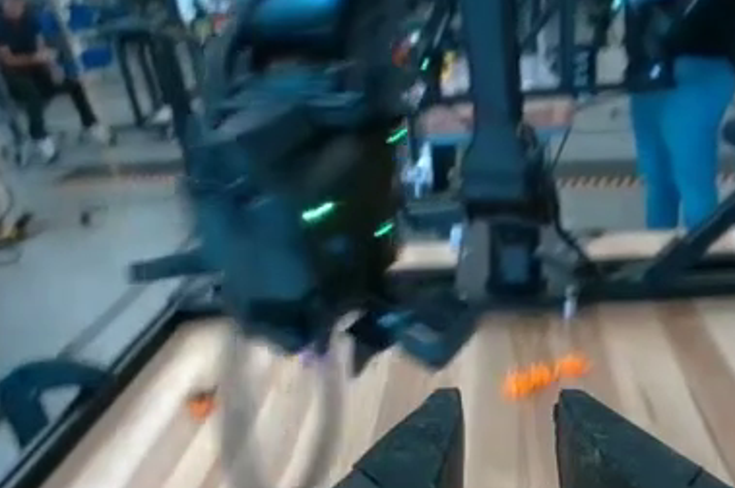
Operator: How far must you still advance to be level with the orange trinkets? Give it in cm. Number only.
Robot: 40.2
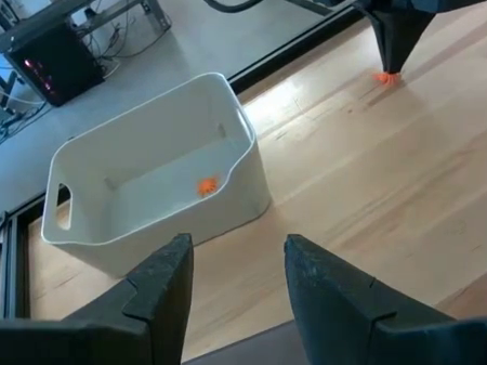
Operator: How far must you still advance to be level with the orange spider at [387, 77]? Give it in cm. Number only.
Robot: 29.1
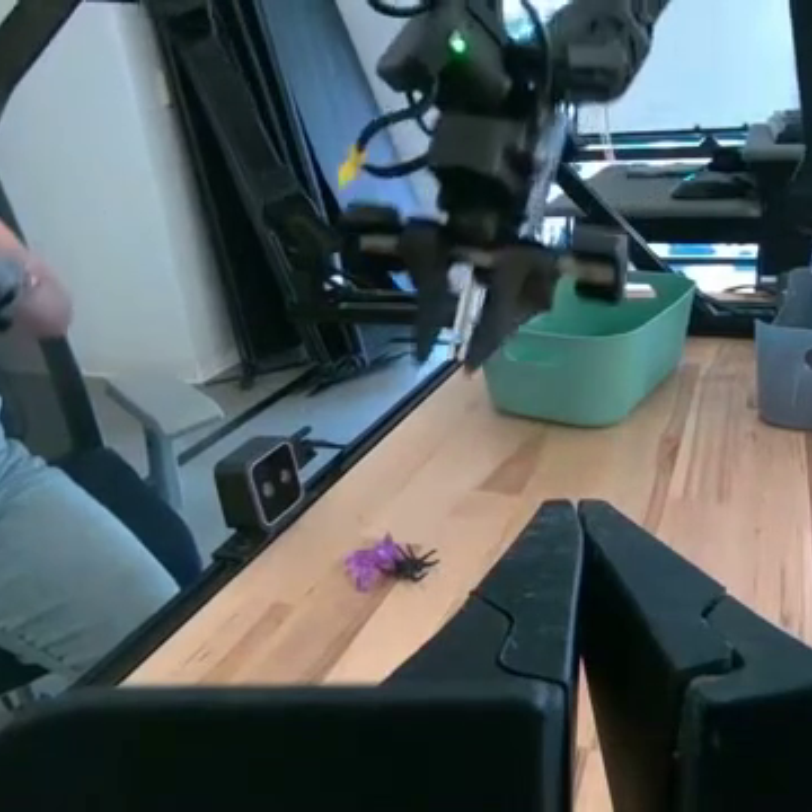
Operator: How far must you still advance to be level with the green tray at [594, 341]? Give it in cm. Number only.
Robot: 41.5
